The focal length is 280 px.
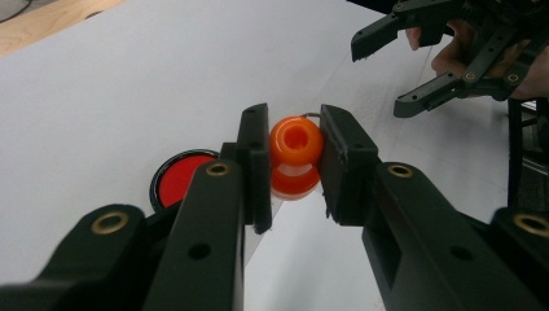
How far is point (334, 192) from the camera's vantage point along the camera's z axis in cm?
9.2

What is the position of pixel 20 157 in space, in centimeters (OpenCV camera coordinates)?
(-20.4, 0.1, 22.3)

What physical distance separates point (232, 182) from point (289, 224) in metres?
0.15

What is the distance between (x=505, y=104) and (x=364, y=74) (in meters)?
0.17

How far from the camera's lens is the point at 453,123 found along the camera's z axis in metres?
0.30

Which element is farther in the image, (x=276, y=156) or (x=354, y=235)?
(x=354, y=235)

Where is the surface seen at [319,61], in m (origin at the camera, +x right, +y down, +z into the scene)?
(0.054, -0.115, 0.343)

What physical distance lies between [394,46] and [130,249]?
1.363ft

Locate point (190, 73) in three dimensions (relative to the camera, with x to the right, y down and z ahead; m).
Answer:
(-0.091, -0.089, 0.304)

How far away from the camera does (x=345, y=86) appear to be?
32.1 cm

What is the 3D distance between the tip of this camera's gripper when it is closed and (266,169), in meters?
0.03

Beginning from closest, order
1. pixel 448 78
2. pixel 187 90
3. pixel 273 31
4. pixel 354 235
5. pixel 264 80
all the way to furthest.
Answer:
1. pixel 448 78
2. pixel 354 235
3. pixel 187 90
4. pixel 264 80
5. pixel 273 31

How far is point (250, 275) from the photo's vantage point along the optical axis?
7.53 inches

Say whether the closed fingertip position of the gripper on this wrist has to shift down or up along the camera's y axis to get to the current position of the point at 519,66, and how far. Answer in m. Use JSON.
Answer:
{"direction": "up", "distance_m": 0.051}

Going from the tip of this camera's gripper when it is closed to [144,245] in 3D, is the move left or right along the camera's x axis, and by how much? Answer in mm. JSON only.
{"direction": "left", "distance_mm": 34}

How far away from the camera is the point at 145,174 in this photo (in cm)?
22.8

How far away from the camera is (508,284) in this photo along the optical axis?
0.05 metres

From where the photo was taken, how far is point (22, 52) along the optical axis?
0.963 feet

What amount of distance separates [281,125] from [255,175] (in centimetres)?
2.9

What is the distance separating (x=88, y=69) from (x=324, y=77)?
0.833ft

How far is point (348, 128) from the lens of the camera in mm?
96

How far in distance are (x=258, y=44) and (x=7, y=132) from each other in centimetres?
26.3

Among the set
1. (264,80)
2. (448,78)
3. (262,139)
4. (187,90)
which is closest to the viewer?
(262,139)

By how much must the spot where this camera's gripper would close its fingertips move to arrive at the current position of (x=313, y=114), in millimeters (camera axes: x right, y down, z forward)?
(34, -36, 172)

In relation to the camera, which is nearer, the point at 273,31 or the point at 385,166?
the point at 385,166

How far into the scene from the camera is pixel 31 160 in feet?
0.73

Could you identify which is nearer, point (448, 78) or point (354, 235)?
point (448, 78)
